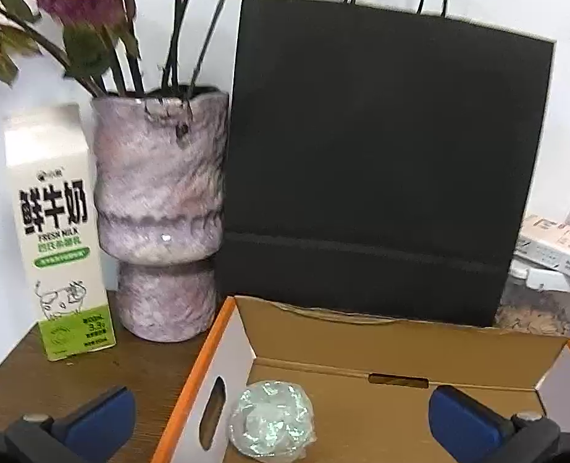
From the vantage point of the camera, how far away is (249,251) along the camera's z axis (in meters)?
0.396

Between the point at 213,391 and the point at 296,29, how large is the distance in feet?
0.914

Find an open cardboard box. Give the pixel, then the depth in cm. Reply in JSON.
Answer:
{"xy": [196, 396], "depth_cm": 28.8}

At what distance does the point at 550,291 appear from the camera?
0.389m

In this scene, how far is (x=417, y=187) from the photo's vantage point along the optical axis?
361 millimetres

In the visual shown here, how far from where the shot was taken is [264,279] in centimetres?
40.4

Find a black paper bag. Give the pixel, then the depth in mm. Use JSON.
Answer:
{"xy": [384, 161], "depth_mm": 359}

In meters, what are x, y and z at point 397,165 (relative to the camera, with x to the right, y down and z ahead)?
(0.089, -0.054, 0.358)

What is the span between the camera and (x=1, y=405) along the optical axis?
0.330 metres

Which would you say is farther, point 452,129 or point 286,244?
point 286,244

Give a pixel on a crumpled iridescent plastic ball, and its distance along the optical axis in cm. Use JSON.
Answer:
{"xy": [273, 423], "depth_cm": 29.1}

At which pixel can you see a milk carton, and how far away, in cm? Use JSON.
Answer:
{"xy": [60, 235], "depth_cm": 36.3}

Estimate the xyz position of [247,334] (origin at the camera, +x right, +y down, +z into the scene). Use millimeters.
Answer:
(-34, 93, 412)

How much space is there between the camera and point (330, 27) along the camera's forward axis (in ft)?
1.081

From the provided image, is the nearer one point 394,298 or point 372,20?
point 372,20

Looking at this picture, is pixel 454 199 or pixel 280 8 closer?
pixel 280 8

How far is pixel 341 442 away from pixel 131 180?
0.896ft

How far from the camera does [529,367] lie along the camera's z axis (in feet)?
1.271

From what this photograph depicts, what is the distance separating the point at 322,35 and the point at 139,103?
0.494 feet

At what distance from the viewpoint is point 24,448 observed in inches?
2.86

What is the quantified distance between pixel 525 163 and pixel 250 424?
291 mm
